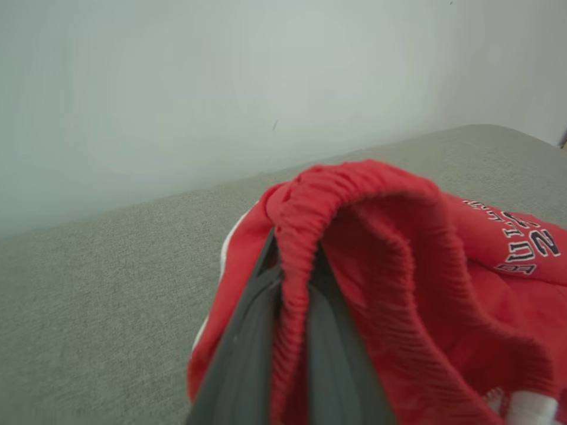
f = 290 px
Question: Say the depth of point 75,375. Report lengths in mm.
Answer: 153mm

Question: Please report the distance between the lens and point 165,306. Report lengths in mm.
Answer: 191mm

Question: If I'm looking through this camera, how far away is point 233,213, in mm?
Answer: 281mm

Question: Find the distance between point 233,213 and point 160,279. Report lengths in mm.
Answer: 96mm

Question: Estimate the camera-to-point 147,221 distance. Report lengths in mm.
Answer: 269mm

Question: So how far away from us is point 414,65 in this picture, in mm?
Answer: 544mm

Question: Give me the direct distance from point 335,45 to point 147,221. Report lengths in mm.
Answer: 386mm

